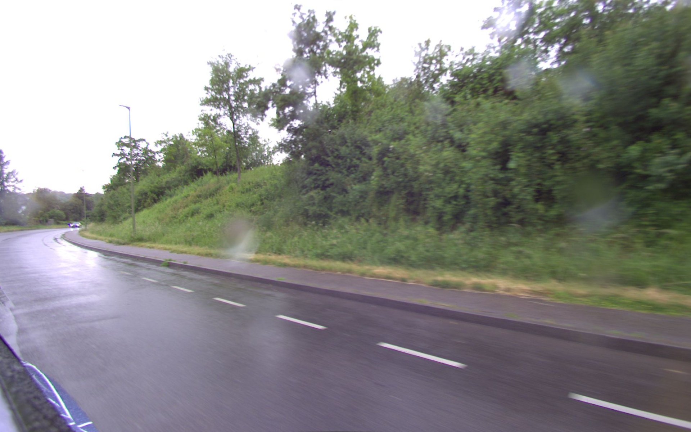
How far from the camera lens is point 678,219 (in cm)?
683

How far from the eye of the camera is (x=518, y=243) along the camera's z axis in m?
8.28

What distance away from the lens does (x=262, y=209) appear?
1812 cm

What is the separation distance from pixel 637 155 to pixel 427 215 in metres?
5.22

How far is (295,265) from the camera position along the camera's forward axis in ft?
32.5

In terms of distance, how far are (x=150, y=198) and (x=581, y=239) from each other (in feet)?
118

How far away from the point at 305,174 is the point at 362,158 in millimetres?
2801

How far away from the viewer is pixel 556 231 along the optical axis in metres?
7.87

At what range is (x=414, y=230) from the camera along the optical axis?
33.3 feet

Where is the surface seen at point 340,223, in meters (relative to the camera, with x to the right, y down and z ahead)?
(0.01, 0.29, 12.58)

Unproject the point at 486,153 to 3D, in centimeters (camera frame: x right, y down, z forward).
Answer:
(343, -139, 843)

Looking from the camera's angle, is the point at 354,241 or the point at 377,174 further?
the point at 377,174

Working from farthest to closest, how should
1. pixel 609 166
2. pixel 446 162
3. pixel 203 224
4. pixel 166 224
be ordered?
pixel 166 224, pixel 203 224, pixel 446 162, pixel 609 166

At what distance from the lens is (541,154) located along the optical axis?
28.4 ft

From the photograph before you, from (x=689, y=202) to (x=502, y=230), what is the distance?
3377 millimetres

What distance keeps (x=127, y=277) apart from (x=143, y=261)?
13.7ft

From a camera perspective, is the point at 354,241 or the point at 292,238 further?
the point at 292,238

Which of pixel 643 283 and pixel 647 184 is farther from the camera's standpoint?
pixel 647 184

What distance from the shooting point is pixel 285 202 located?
16562mm

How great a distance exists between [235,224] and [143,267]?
555cm

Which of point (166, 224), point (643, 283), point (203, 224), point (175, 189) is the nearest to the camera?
point (643, 283)

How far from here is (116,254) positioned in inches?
648

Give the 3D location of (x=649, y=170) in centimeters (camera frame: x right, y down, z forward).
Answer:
(618, -86, 718)
